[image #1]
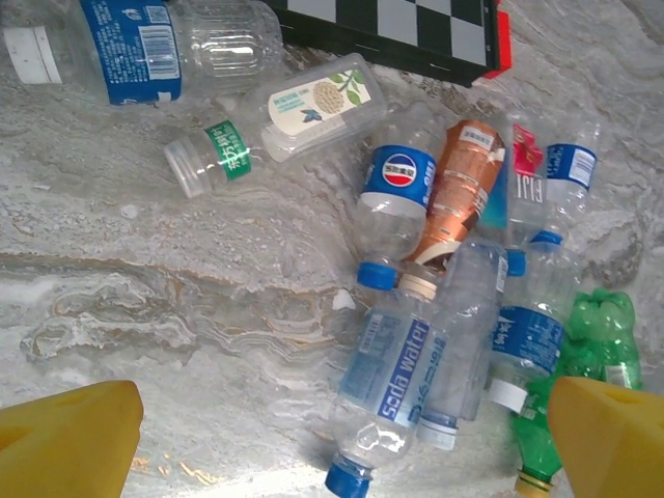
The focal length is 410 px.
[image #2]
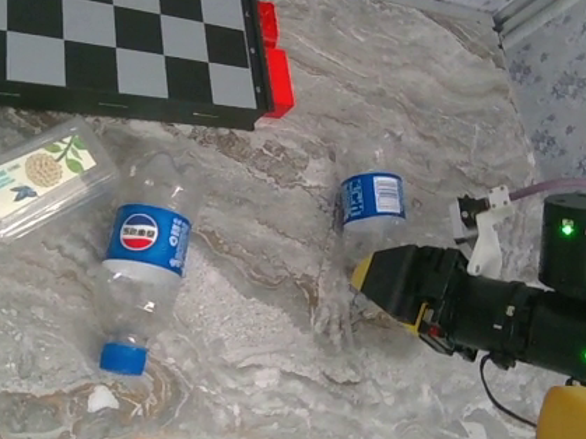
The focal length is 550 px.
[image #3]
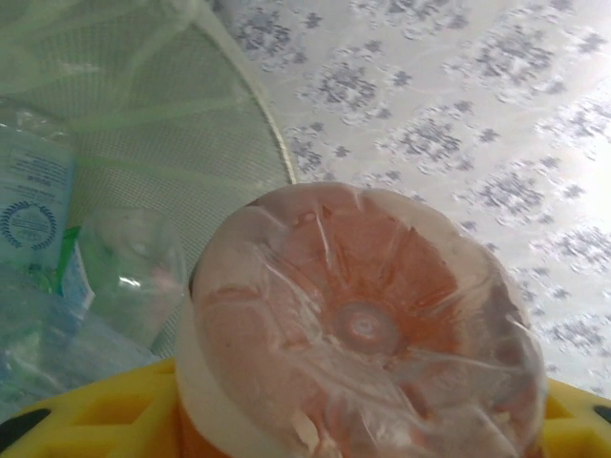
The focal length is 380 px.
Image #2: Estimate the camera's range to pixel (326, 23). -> 616 millimetres
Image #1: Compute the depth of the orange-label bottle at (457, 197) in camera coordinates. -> 345 millimetres
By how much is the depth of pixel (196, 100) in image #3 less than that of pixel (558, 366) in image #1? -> 189 millimetres
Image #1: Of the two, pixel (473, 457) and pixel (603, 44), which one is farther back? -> pixel (603, 44)
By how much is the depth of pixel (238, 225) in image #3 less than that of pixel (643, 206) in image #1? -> 477 millimetres
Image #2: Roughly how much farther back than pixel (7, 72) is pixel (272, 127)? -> 159 millimetres
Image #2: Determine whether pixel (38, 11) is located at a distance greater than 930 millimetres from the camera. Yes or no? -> no
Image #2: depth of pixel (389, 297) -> 443 millimetres
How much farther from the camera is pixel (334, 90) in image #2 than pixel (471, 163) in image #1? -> 242 millimetres
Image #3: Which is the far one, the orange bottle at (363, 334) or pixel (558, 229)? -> pixel (558, 229)
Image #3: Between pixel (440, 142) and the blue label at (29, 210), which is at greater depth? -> pixel (440, 142)
